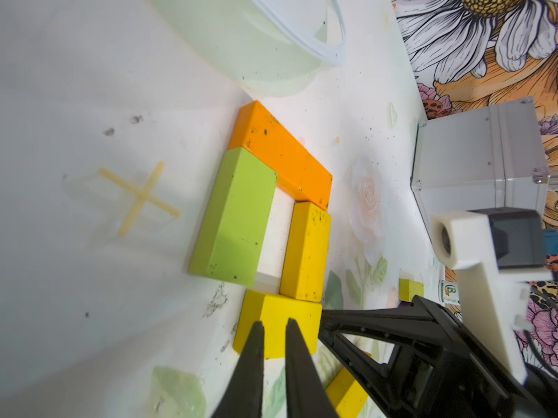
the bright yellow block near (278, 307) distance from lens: 13.1 cm.
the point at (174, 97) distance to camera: 10.5 cm.
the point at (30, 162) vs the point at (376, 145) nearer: The point at (30, 162).
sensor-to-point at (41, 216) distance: 7.3 cm.
